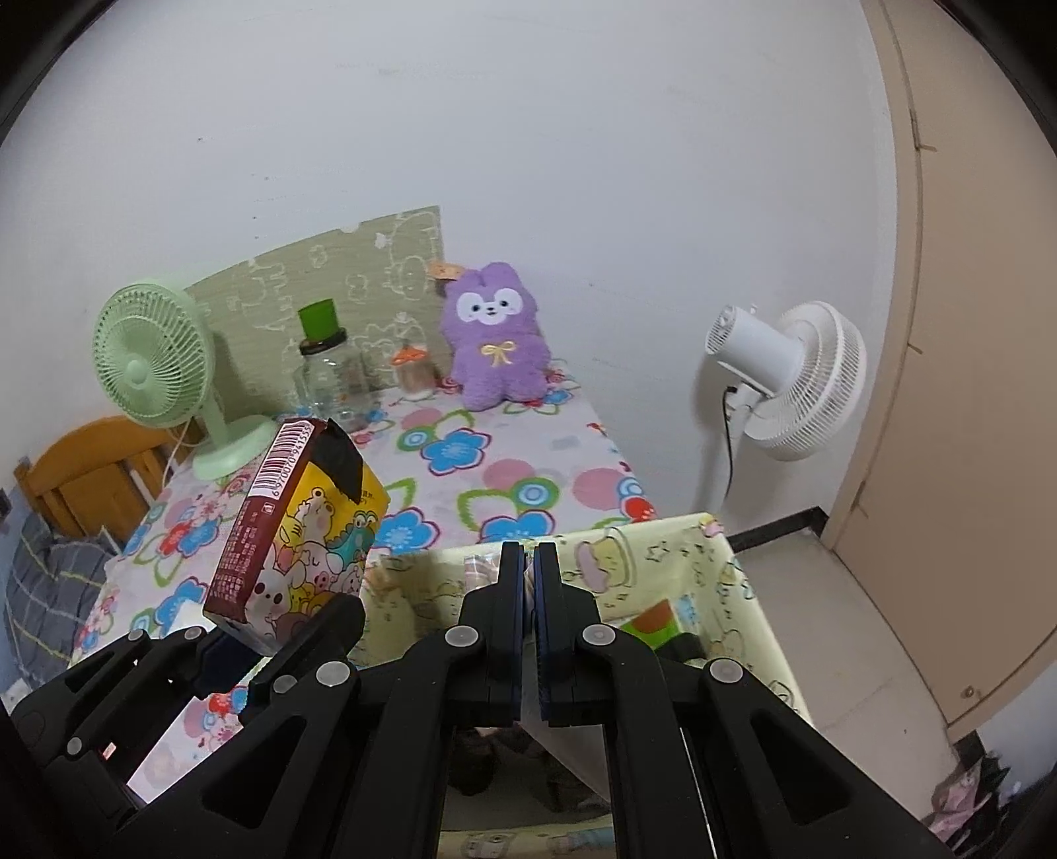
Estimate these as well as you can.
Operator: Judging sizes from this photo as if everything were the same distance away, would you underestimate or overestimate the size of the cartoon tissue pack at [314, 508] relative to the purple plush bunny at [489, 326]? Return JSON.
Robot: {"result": "overestimate"}
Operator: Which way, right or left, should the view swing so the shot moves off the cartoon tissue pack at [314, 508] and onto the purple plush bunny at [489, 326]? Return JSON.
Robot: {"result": "right"}
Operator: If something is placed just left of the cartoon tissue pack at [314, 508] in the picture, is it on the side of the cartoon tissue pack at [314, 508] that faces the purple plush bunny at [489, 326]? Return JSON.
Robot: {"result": "no"}
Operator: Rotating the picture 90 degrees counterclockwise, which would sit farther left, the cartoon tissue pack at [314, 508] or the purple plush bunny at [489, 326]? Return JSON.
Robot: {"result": "the purple plush bunny"}
